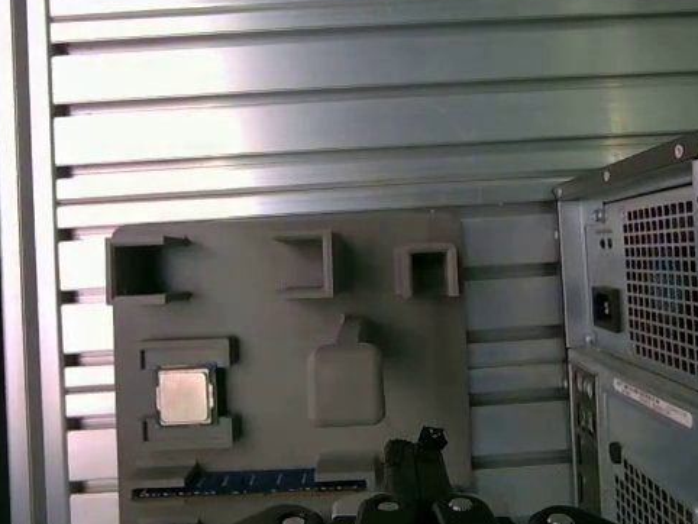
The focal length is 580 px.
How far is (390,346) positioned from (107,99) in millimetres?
240

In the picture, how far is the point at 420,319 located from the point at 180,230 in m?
0.161

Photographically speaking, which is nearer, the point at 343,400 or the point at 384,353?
the point at 343,400

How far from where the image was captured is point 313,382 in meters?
0.220

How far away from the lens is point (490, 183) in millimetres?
361

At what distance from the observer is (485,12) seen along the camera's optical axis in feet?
1.180

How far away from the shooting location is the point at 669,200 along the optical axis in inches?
9.61

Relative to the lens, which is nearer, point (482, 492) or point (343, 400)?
point (343, 400)

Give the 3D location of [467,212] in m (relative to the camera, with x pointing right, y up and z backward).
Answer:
(0.075, 0.032, -0.362)

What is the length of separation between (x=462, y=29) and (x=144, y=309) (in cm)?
26.9

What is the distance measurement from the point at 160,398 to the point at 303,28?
24.7cm

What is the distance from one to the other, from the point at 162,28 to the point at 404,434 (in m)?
0.301

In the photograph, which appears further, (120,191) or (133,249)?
(120,191)

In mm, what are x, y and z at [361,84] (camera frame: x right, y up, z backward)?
(8, 114, -364)

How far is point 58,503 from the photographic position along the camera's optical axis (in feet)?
1.227

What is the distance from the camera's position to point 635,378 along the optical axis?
264mm

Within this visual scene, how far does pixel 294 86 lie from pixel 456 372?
0.684ft

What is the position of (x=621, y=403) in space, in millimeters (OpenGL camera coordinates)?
(134, -69, -276)

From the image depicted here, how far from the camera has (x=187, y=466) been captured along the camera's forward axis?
356 millimetres

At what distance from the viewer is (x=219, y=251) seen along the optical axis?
1.191 feet

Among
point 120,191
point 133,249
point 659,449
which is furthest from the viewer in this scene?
point 120,191

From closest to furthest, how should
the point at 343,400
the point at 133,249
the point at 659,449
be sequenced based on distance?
the point at 343,400
the point at 659,449
the point at 133,249

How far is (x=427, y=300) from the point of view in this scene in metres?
0.358
